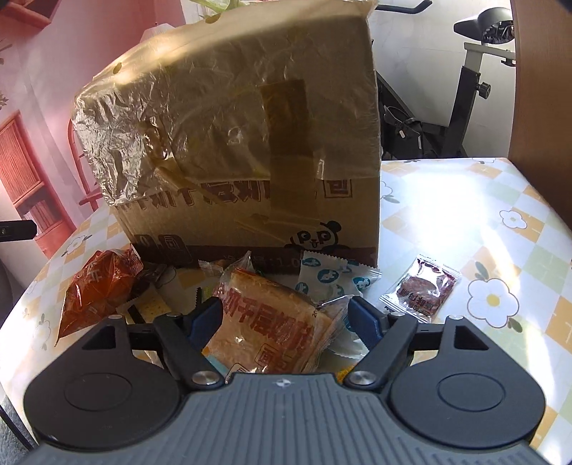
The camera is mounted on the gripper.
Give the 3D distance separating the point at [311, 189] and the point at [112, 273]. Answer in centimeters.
21.0
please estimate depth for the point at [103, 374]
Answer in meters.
0.048
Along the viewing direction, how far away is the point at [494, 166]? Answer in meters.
0.338
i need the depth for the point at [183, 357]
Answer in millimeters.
63
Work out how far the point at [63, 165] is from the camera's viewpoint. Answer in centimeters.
64.1
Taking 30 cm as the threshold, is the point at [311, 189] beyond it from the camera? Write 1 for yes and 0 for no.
0
